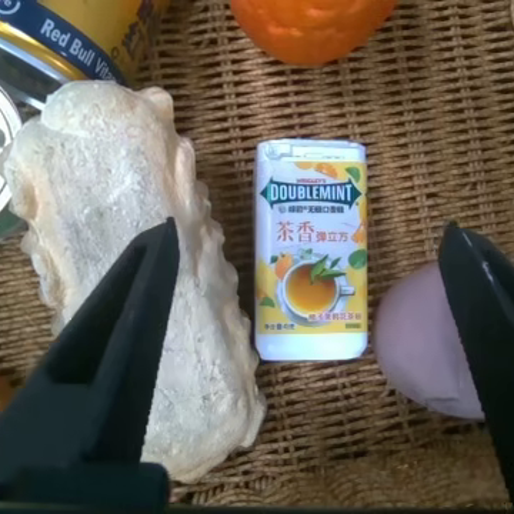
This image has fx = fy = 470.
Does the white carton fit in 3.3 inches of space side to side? yes
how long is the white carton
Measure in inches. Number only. 3.1
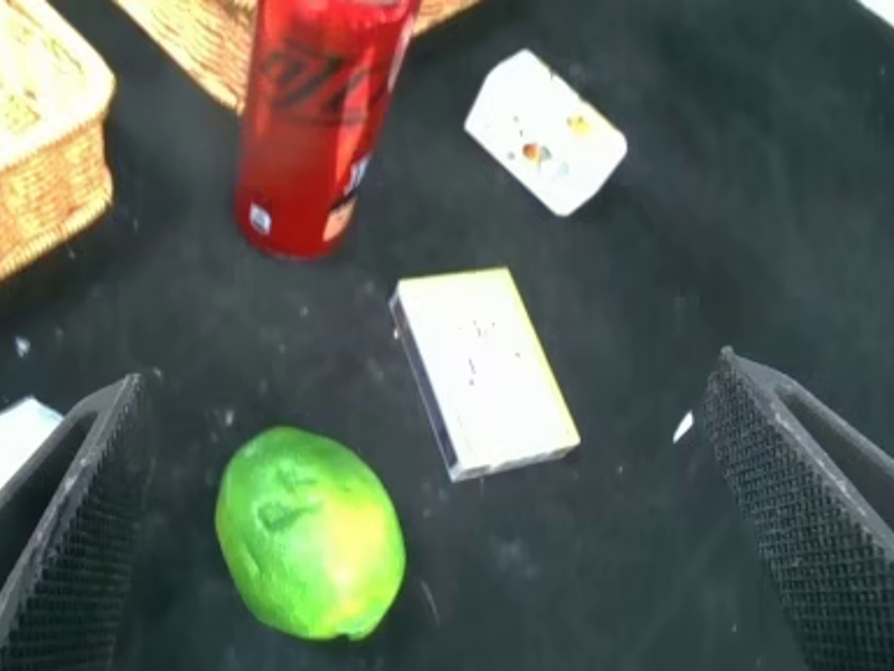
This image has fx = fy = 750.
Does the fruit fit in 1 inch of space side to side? no
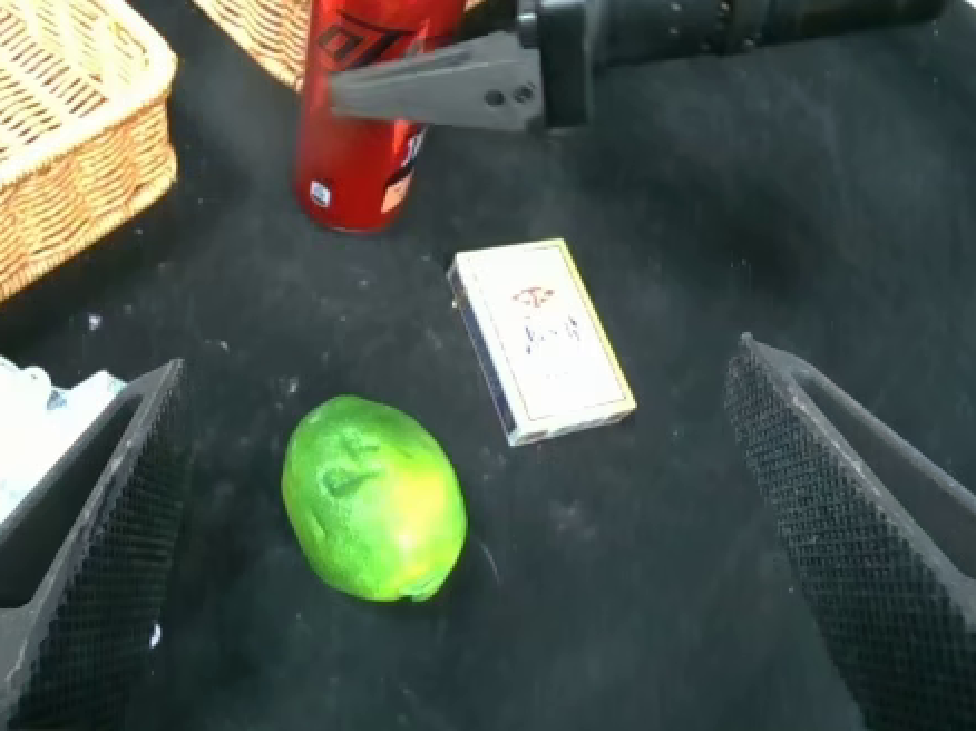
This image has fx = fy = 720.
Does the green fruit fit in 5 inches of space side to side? yes
